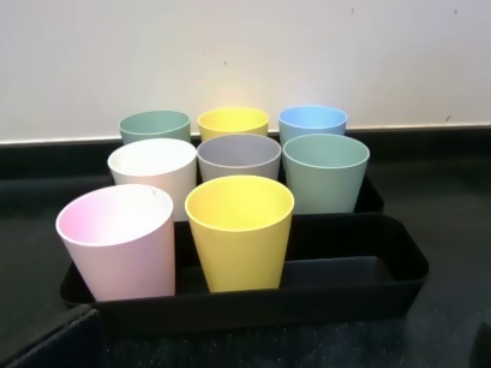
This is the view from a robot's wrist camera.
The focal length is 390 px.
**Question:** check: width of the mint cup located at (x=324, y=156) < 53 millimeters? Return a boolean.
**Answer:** False

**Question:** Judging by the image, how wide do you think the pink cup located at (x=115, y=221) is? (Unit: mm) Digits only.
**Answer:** 65

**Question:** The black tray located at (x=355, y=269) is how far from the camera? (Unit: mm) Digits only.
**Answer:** 338

